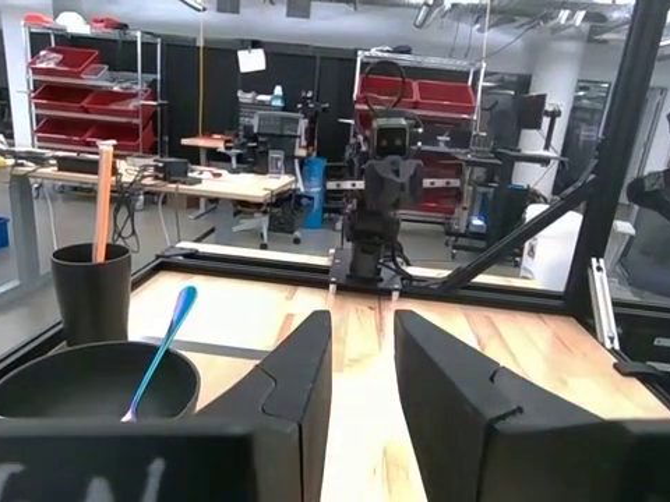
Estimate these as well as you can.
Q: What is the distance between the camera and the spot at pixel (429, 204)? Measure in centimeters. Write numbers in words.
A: four hundred forty-seven centimetres
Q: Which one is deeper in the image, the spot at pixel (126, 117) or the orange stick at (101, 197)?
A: the spot at pixel (126, 117)
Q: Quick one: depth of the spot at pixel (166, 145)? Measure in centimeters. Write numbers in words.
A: four hundred seventy centimetres
